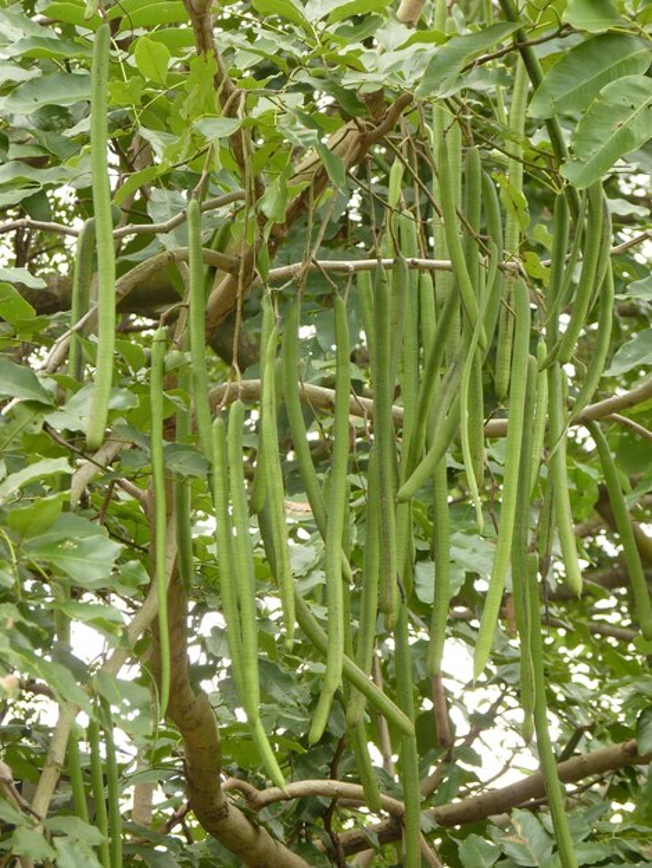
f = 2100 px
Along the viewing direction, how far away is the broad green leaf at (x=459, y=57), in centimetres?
210.2
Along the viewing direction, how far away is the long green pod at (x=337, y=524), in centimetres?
208.4
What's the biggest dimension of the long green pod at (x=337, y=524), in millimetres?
436
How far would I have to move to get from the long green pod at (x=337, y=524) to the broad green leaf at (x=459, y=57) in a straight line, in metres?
0.482
